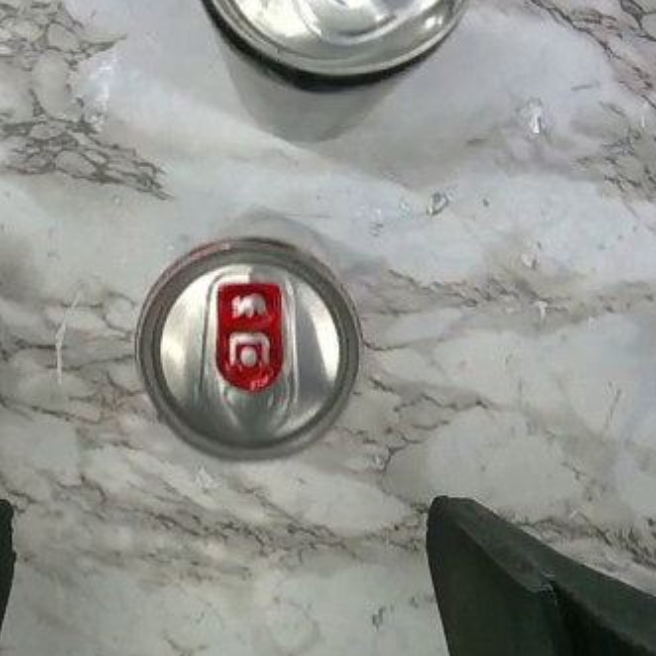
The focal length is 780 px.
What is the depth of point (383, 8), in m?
0.145
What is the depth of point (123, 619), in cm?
35.2
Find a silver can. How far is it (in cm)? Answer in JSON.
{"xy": [246, 335], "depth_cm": 17.5}
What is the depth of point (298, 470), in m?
0.328
